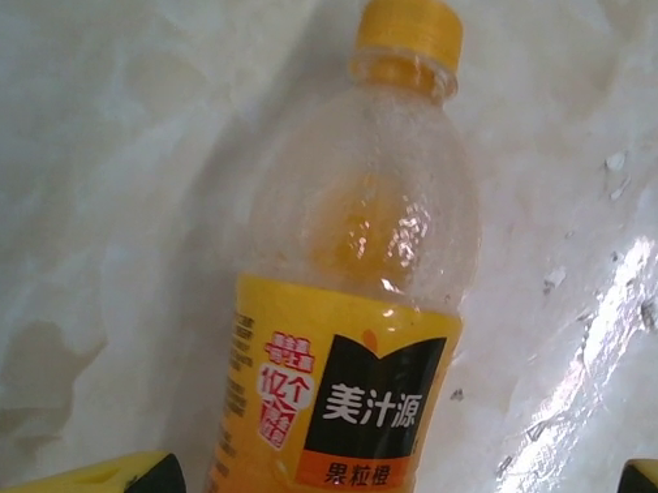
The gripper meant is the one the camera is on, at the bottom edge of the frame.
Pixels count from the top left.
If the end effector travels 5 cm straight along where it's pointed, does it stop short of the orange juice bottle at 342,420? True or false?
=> False.
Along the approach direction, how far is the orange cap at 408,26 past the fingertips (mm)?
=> Around 81 mm forward.
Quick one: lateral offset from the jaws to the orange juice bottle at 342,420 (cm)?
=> 1.3 cm to the left or so.
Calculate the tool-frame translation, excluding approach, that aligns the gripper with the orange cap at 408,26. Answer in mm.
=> You'd move 2 mm to the right and 76 mm up.
